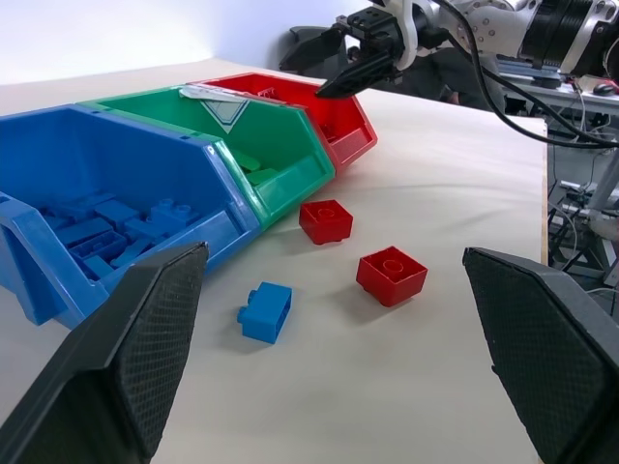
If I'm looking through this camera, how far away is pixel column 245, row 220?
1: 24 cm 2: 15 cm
1
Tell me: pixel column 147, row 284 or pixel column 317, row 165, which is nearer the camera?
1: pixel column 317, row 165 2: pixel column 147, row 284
2
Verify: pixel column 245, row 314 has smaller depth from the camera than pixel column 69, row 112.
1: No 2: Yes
2
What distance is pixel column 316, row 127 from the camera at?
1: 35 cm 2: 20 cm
1
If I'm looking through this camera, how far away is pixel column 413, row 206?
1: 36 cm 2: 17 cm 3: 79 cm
1
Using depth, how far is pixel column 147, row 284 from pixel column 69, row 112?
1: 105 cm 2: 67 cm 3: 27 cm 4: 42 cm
3
